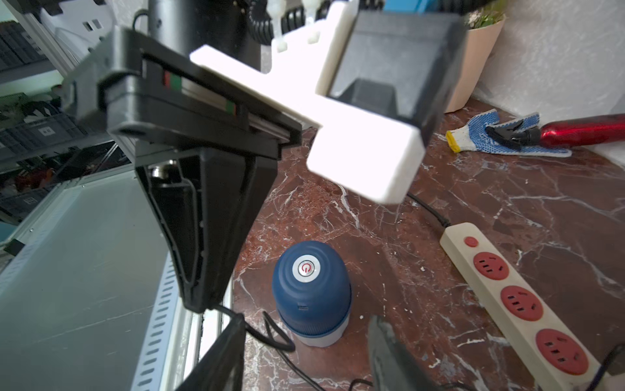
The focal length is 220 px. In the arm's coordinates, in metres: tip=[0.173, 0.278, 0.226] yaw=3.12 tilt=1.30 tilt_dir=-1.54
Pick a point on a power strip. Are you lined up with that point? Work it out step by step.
Power strip: at (563, 367)
Spot straight below the gripper: below the image
Error right in the image ≈ 0.216 m
Error up in the image ≈ 0.019 m
Image right, in the arm's axes = (cos(yaw), sin(yaw)) = (cos(3.12), sin(3.12)) = (-1.000, 0.022)
Image up, in the arm's axes = (-sin(yaw), cos(yaw)) = (-0.022, -1.000)
Move = error right × image right + error up × image up = 0.216 × (-1.000, 0.022) + 0.019 × (-0.022, -1.000) = (-0.216, -0.014) m
Target = tip + move = (0.173, 0.278) + (-0.216, -0.014) = (-0.043, 0.264) m
Distance to move = √((-0.216)² + (-0.014)²) = 0.216 m
Lined up (within 0.02 m)? 0.216 ≥ 0.02, so no
